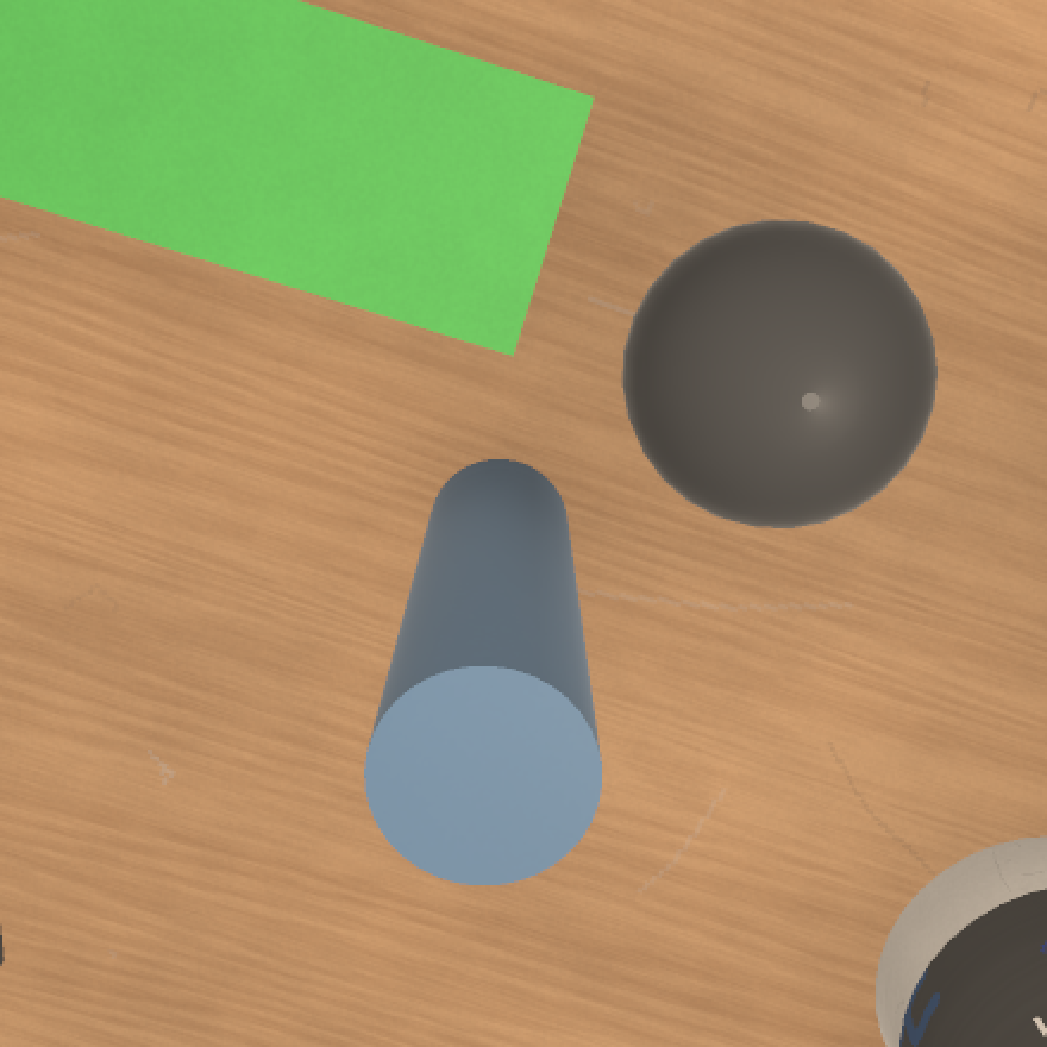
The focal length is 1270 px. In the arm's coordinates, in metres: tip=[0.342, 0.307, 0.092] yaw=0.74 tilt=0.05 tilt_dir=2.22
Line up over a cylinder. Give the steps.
Cylinder: at (488, 688)
Going straight down, the gripper lands at: (565, 581)
Error right in the picture ≈ -0.010 m
Error up in the picture ≈ 0.019 m (measured parallel to the ground, though from here the point appears below the landing spot)
Picture right, in the arm's axes = (cos(yaw), sin(yaw)) = (cos(0.74), sin(0.74)) = (0.738, 0.674)
Picture up, in the arm's axes = (-sin(yaw), cos(yaw)) = (-0.674, 0.738)
Move = error right × picture right + error up × picture up = -0.010 × (0.738, 0.674) + 0.019 × (-0.674, 0.738) = (-0.020, 0.007) m
New position = tip + move = (0.342, 0.307) + (-0.020, 0.007) = (0.322, 0.314) m
Length of the move = √((-0.020)² + 0.007²) = 0.021 m
Lined up before moving (within 0.02 m)? 0.021 ≥ 0.02, so no
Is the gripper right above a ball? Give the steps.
Ball: at (779, 374)
Going straight down, the gripper lands at: (565, 581)
Error right in the picture ≈ 0.024 m
Error up in the picture ≈ 0.041 m
Picture right, in the arm's axes = (cos(yaw), sin(yaw)) = (cos(0.74), sin(0.74)) = (0.738, 0.674)
Picture up, in the arm's axes = (-sin(yaw), cos(yaw)) = (-0.674, 0.738)
Move = error right × picture right + error up × picture up = 0.024 × (0.738, 0.674) + 0.041 × (-0.674, 0.738) = (-0.010, 0.046) m
New position = tip + move = (0.342, 0.307) + (-0.010, 0.046) = (0.332, 0.353) m
Length of the move = √((-0.010)² + 0.046²) = 0.047 m
Lined up (within 0.02 m)? 0.047 ≥ 0.02, so no
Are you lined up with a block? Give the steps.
Block: at (158, 98)
Going straight down, the gripper lands at: (565, 581)
Error right in the picture ≈ -0.057 m
Error up in the picture ≈ 0.074 m
Picture right, in the arm's axes = (cos(yaw), sin(yaw)) = (cos(0.74), sin(0.74)) = (0.738, 0.674)
Picture up, in the arm's axes = (-sin(yaw), cos(yaw)) = (-0.674, 0.738)
Move = error right × picture right + error up × picture up = -0.057 × (0.738, 0.674) + 0.074 × (-0.674, 0.738) = (-0.092, 0.016) m
New position = tip + move = (0.342, 0.307) + (-0.092, 0.016) = (0.250, 0.323) m
Length of the move = √((-0.092)² + 0.016²) = 0.093 m
Lined up (within 0.02 m)? 0.093 ≥ 0.02, so no
